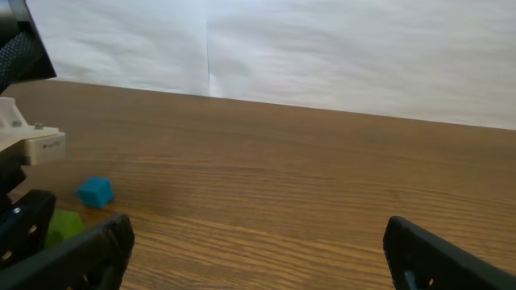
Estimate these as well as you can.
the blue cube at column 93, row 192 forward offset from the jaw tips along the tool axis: 179 mm
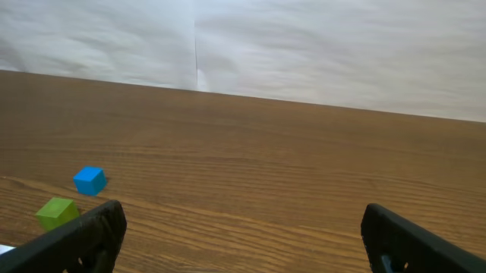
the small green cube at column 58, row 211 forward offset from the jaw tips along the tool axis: 124 mm
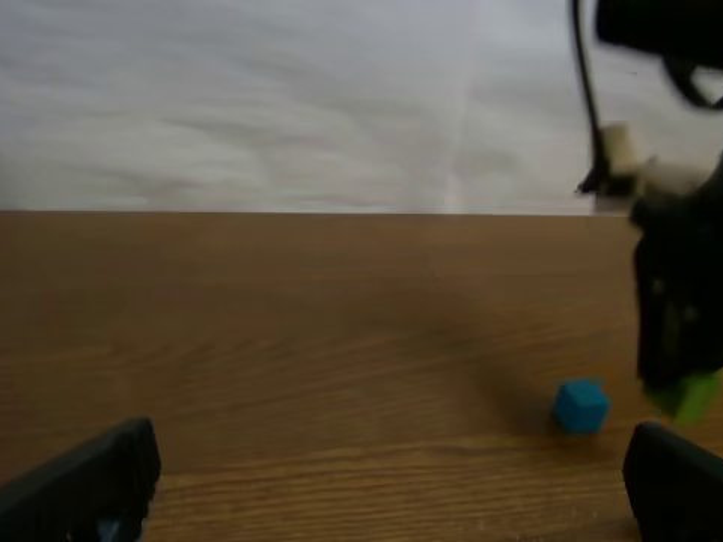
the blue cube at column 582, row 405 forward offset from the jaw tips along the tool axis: 199 mm
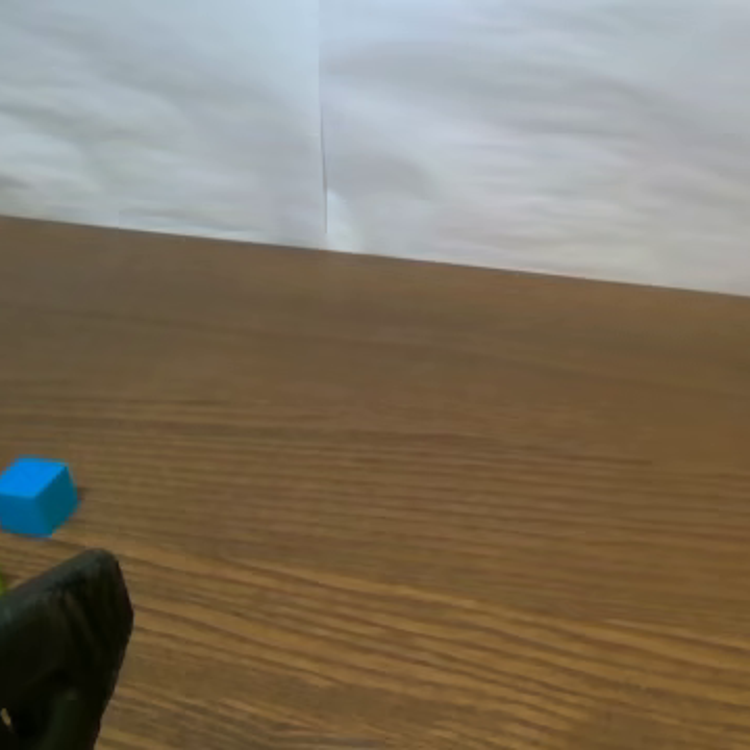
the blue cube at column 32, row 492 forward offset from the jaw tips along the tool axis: 182 mm
